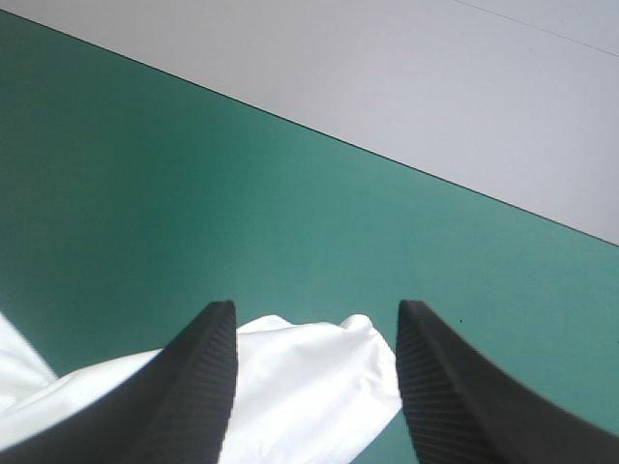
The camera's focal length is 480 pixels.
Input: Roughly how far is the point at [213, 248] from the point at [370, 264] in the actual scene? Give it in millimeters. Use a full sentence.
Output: The point at [213, 248] and the point at [370, 264] are 141 millimeters apart.
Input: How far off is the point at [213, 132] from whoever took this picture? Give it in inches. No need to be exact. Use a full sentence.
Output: The point at [213, 132] is at a depth of 19 inches.
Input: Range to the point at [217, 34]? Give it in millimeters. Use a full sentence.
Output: The range from the camera to the point at [217, 34] is 507 millimeters.
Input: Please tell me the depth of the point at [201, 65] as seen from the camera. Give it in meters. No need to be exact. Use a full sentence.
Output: From the viewpoint of this photo, the point at [201, 65] is 0.52 meters away.
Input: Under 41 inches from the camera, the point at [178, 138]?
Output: Yes.
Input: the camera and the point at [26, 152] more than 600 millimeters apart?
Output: No.
